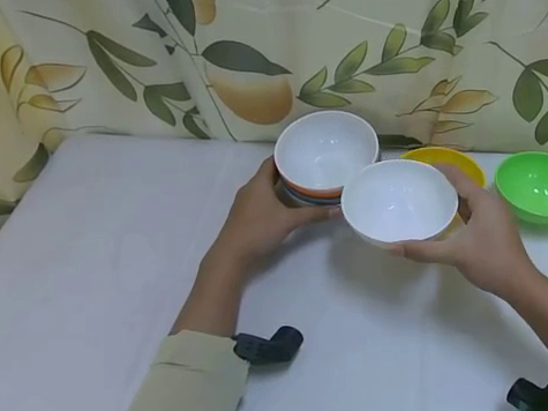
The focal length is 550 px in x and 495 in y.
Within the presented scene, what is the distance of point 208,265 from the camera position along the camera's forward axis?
55.3 centimetres

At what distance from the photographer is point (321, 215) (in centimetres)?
60.8

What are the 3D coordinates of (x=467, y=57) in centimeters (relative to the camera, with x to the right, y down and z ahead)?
(20.8, -18.1, 57.1)

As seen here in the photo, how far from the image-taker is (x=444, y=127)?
2.219 ft

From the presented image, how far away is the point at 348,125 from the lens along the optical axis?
630mm

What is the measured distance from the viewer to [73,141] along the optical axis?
2.662ft

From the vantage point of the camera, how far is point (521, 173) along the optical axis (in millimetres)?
625

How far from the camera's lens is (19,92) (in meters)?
0.744

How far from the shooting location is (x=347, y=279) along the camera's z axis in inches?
24.21

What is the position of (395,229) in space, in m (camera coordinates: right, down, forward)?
(0.114, 0.027, 0.525)

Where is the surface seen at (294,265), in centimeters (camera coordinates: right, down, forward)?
(2.4, 7.3, 64.1)

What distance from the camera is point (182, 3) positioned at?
0.614 metres

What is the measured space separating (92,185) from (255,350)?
0.336 m

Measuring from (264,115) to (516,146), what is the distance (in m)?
0.330
